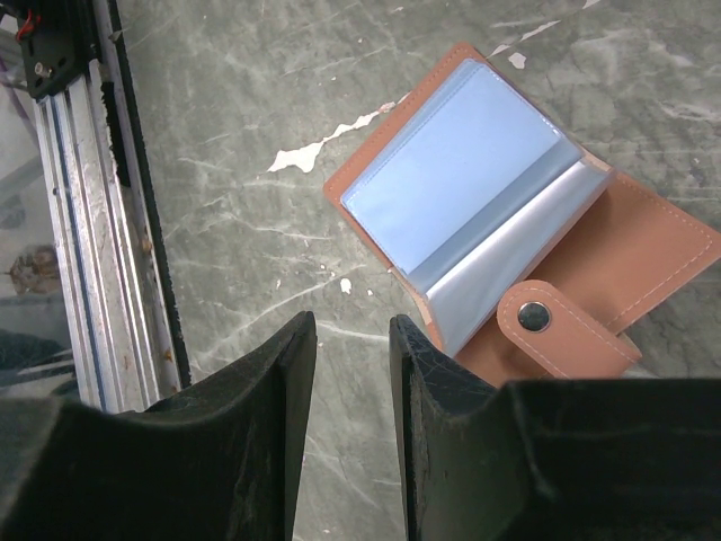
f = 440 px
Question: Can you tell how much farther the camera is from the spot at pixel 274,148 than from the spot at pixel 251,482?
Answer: around 19.3 cm

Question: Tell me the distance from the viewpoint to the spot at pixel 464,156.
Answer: around 20.8 cm

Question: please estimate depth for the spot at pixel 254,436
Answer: around 8.1 cm

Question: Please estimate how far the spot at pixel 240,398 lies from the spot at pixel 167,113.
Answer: around 29.9 cm

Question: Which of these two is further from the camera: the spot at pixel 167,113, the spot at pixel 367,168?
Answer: the spot at pixel 167,113

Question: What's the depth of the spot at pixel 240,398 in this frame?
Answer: around 7.9 cm

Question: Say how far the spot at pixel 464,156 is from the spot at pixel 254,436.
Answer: around 16.5 cm

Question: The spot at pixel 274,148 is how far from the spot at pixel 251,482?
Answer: around 22.6 cm

